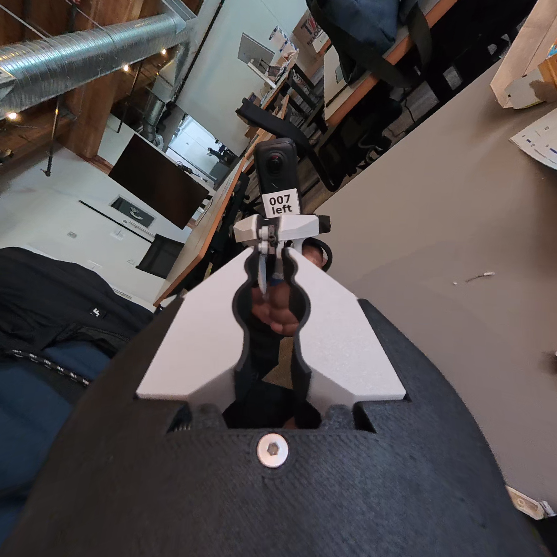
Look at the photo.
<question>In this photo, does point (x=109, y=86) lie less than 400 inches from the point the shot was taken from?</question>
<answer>Yep.</answer>
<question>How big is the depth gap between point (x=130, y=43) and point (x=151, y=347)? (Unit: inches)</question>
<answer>126.5 inches.</answer>
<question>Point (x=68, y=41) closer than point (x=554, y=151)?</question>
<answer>Nope.</answer>
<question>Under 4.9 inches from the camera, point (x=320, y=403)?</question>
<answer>Yep.</answer>
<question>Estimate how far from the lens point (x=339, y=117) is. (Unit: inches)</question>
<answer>32.0 inches.</answer>
